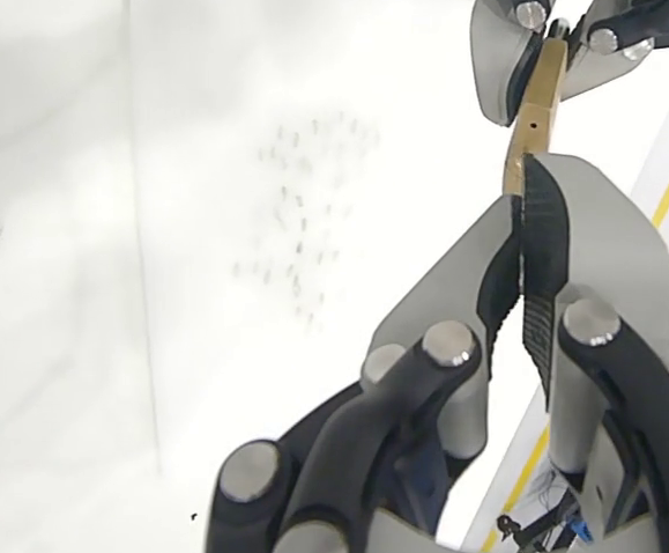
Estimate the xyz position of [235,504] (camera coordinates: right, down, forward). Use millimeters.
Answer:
(-12, 30, 83)

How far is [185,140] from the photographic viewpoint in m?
0.270

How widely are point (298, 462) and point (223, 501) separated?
0.035 ft

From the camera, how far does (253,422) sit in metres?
0.397

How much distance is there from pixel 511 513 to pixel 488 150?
276.5 cm

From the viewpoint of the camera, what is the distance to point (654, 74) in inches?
14.94

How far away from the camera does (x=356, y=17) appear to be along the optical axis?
262mm

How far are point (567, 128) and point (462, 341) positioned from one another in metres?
0.343

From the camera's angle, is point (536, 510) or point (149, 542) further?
point (536, 510)

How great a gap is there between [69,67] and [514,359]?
16.41 inches

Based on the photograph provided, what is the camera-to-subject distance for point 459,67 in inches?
11.81

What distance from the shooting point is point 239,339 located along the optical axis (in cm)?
35.0

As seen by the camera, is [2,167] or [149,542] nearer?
[2,167]

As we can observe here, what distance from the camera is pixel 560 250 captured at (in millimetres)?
96

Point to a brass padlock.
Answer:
[541,107]

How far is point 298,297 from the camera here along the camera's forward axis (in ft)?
1.149

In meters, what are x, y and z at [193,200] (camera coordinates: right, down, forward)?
(-0.066, -0.038, 0.289)

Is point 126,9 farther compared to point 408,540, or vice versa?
point 126,9
